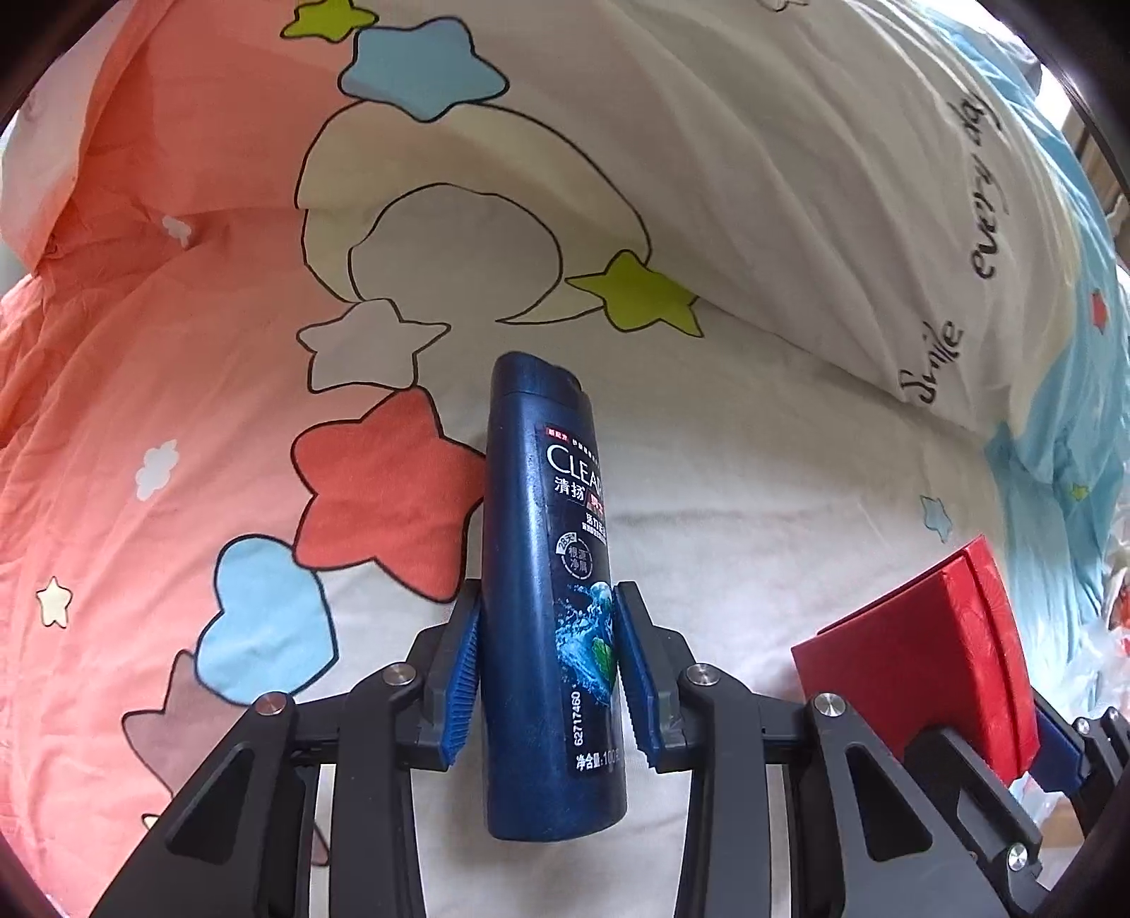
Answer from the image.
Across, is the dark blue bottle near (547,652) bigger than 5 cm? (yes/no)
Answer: No.
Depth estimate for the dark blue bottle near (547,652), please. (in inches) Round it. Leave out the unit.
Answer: 4
